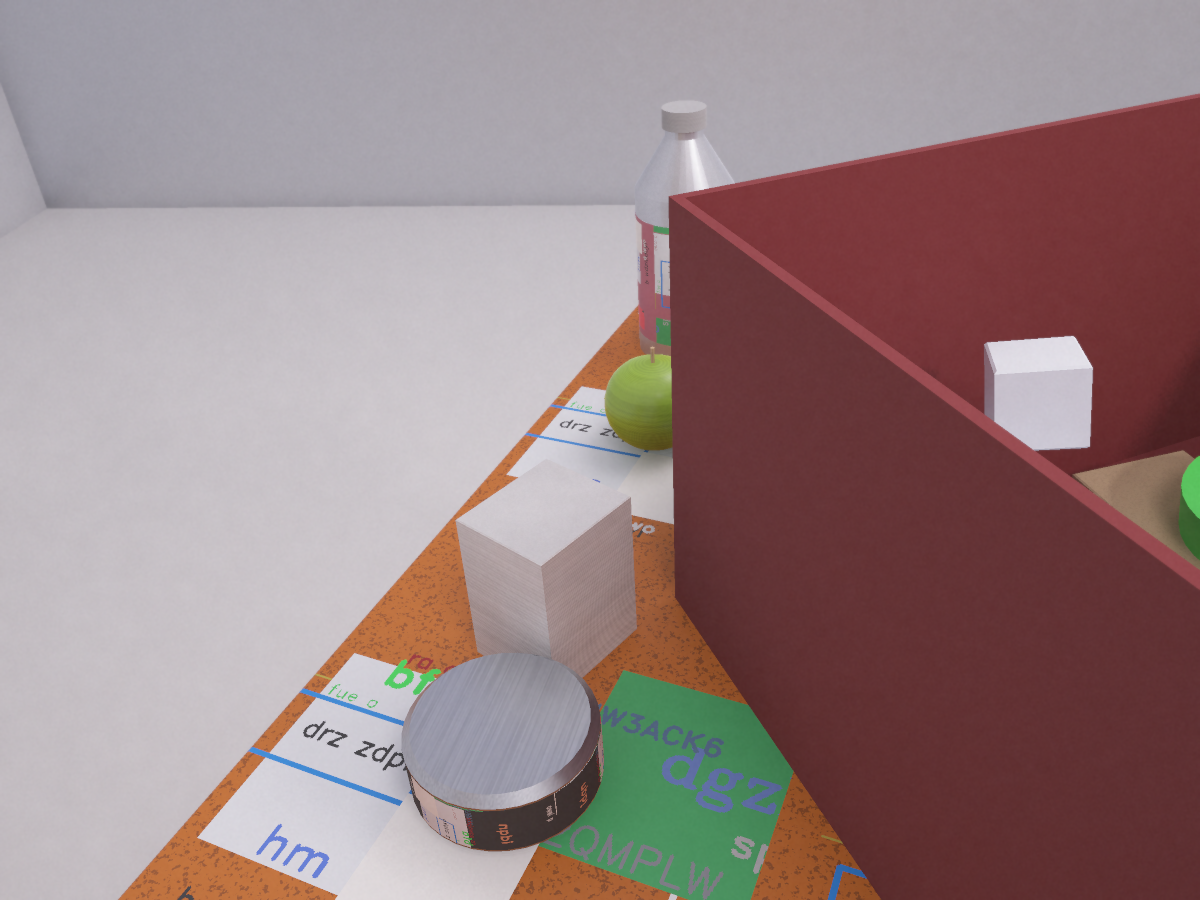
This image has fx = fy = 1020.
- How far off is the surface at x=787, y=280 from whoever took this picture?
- It's about 345 mm away.
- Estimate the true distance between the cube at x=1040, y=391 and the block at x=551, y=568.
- Roughly 224 mm.
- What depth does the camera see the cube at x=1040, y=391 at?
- About 437 mm.
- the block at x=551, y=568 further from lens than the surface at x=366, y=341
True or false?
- False.
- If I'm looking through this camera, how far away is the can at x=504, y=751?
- Estimated at 418 mm.
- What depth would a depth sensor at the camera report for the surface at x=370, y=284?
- The surface at x=370, y=284 sits about 2906 mm away.
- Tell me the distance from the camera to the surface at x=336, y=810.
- 440 mm.
